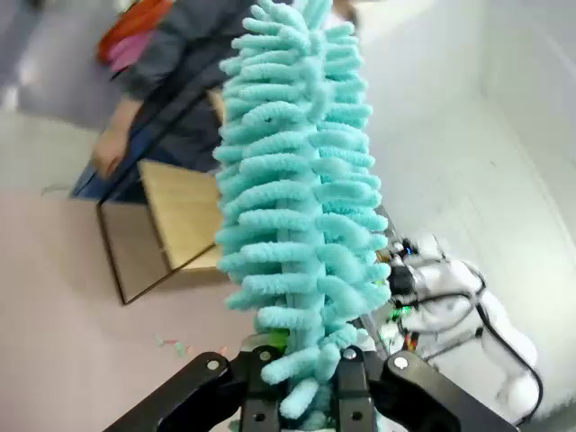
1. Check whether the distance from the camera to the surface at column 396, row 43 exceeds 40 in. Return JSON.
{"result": true}
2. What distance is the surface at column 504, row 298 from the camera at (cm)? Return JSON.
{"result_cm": 282}
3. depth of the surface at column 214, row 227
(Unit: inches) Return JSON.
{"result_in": 23}
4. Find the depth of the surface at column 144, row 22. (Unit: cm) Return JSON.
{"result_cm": 195}
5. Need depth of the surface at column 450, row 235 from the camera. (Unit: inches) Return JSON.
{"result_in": 126}
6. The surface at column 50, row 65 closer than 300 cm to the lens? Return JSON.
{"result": true}
